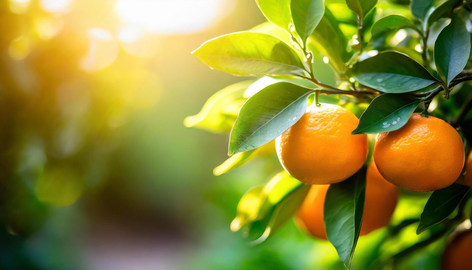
Distance, the green leaf @ 250,54 to the orange fruit @ 372,205?
14.1 cm
Work out how far the orange fruit @ 372,205 is from the camera's viewpoint.
25.1 cm
Is the distance from the camera to pixel 262,223 smaller than the distance from the camera to pixel 415,178?
no
